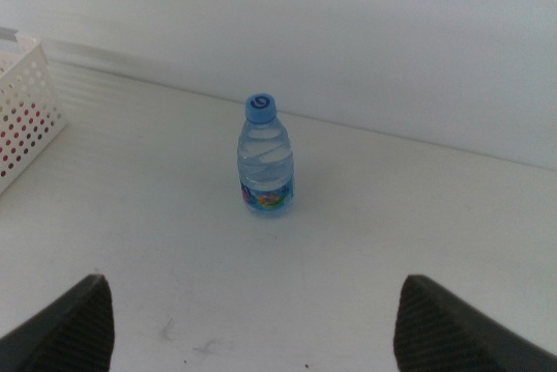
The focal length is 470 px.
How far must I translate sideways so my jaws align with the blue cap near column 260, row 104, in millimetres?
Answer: 23 mm to the right
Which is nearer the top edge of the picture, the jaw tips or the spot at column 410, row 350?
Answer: the jaw tips
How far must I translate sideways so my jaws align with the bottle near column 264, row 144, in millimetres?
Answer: 29 mm to the right
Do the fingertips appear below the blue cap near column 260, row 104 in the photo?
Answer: yes
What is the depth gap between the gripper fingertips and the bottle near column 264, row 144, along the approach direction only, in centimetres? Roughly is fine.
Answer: ~38 cm
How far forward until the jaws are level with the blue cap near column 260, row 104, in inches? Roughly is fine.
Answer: ~14 in
